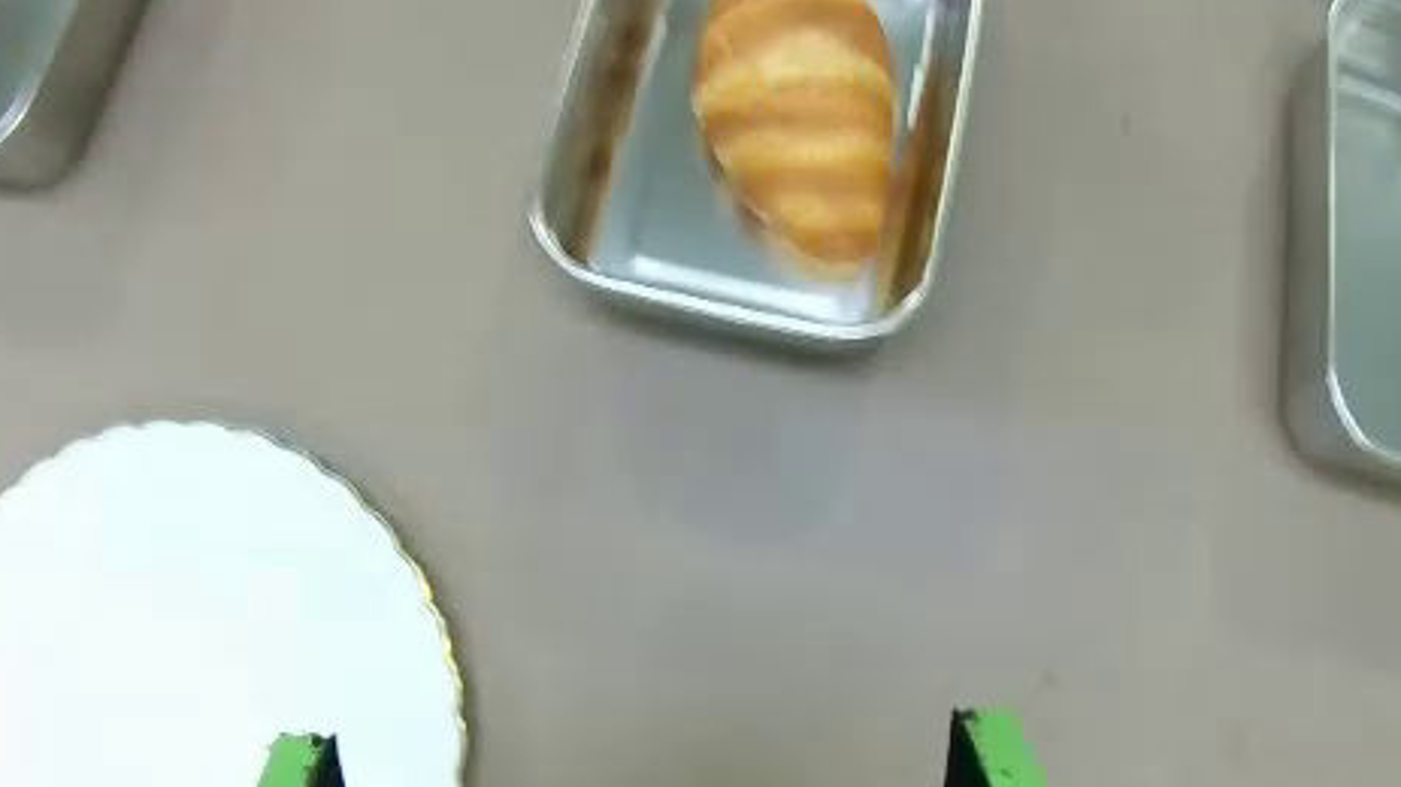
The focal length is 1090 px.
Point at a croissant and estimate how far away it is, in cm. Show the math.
Location: (797, 80)
Edges: (697, 70), (894, 81)
Apparent span = sqrt((894 - 697)**2 + (81 - 70)**2) = 197 px
Physical span ~ 6.7 cm
Depth = focal length * physical span / apparent span = 1090 * 6.7 / 197 = 37.1 cm
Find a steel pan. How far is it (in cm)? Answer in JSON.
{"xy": [606, 158], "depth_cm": 37.6}
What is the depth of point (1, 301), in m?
0.415
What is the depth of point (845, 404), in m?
0.365
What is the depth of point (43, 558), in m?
0.378
